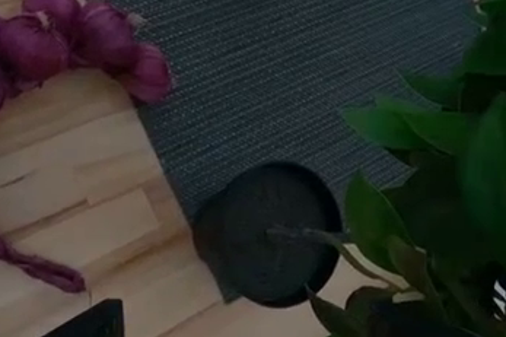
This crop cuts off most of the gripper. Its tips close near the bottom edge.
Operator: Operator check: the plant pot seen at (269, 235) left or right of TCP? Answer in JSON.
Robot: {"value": "right"}
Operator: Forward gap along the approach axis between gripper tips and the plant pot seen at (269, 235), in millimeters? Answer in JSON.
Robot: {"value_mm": 276}
